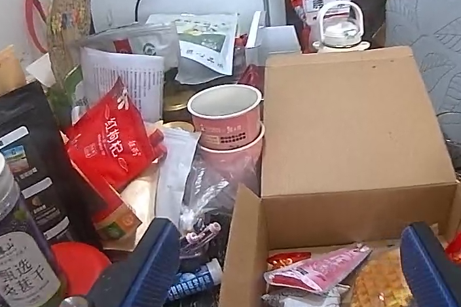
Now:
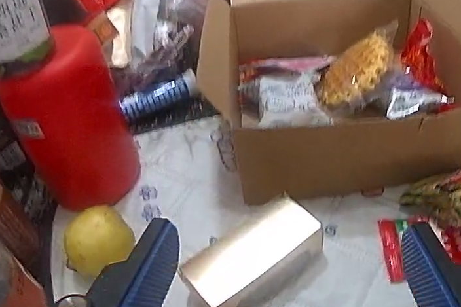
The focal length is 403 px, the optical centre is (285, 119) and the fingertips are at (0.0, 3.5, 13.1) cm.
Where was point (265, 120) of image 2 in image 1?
out of view
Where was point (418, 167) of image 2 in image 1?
out of view
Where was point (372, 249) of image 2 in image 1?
out of view
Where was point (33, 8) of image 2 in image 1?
[39, 269]
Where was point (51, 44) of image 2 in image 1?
[63, 292]
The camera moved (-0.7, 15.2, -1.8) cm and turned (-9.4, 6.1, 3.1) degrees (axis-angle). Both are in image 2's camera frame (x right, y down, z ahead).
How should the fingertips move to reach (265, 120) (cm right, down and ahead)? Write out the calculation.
Match in image 1: out of view, so can't triangulate
Depth ~ 37.2 cm
Right of the camera = (x - centre x) * depth / focal length = (265 - 285) * 37.2 / 403 = -1.8 cm
Down from the camera = (y - centre y) * depth / focal length = (120 - 119) * 37.2 / 403 = 0.1 cm
Offset = (right, down, depth) - fingertips = (-1.8, 0.1, 37.2) - (0.0, 3.5, 13.1) = (-1.8, -3.4, 24.1) cm
Is that point where the fingertips would close? no
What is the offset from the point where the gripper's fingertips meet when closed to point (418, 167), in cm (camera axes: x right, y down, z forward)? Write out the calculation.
Match in image 1: out of view, so can't triangulate
Depth ~ 33.5 cm
Right of the camera ~ 11.6 cm
Down from the camera ~ 4.2 cm
Offset = (right, down, depth) - fingertips = (11.6, 4.2, 33.5) - (0.0, 3.5, 13.1) = (11.6, 0.7, 20.4) cm
Is that point where the fingertips would close? no
